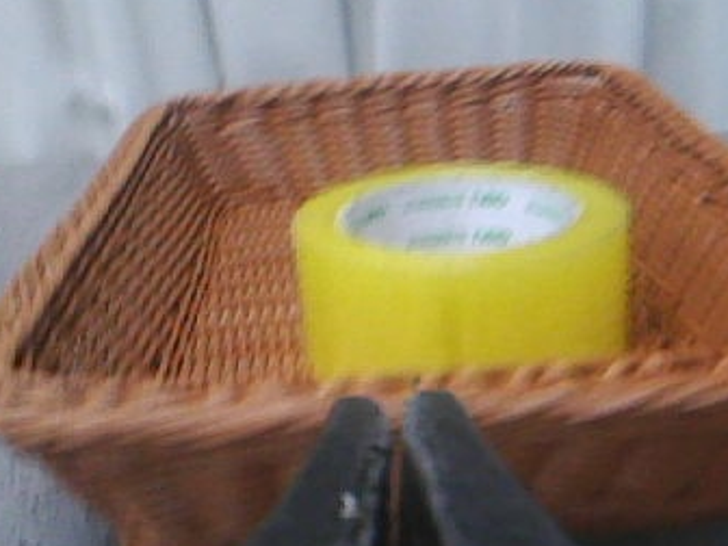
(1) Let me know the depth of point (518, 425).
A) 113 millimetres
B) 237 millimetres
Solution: B
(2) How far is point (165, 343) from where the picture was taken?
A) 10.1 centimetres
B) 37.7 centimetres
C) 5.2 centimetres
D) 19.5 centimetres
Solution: B
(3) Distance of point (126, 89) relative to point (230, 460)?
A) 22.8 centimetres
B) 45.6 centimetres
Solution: B
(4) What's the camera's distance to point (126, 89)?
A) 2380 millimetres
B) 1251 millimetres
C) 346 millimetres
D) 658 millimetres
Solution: D
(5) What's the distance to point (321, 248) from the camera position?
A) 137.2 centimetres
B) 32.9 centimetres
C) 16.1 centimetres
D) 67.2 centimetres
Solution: B
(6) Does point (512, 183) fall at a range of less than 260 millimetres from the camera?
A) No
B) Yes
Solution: A
